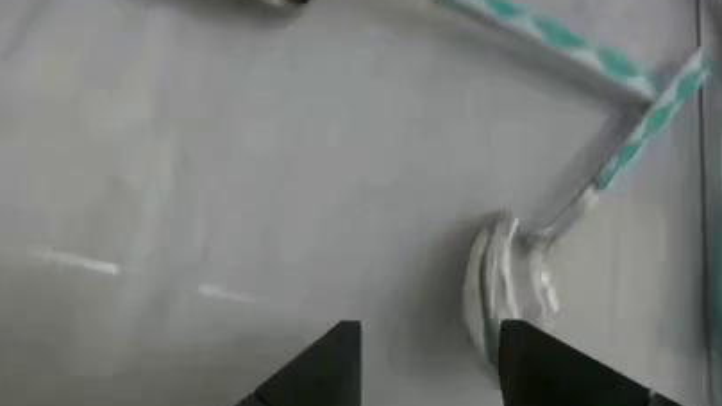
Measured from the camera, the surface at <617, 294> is 183 mm away.
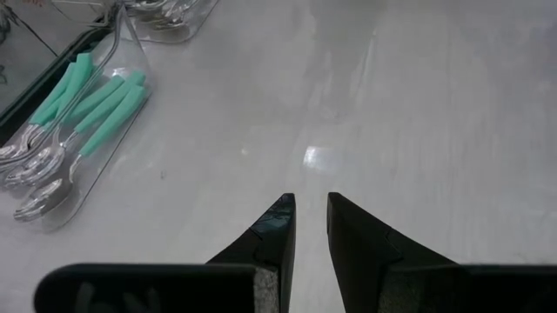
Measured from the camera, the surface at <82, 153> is 319 mm away.
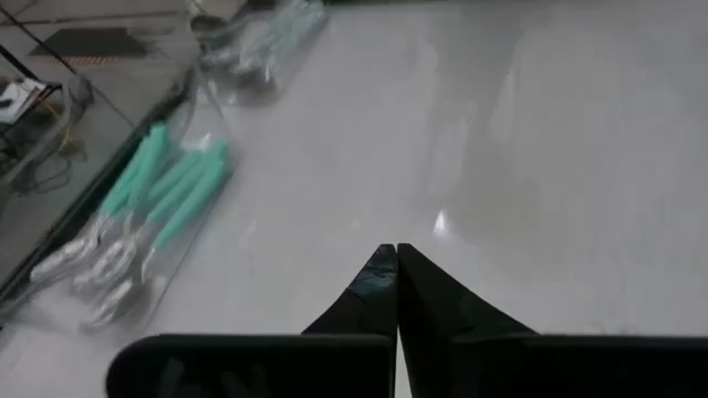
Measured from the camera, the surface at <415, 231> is 300 mm away.
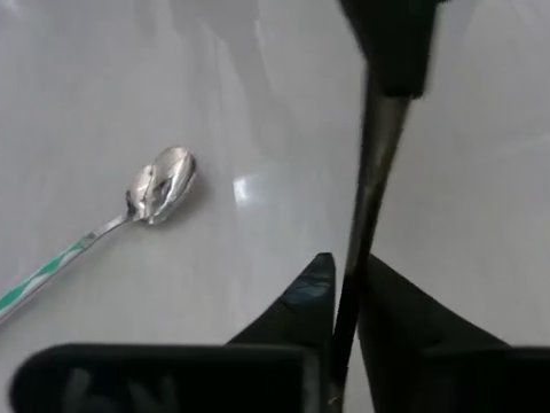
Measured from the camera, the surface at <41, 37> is 325 mm away.
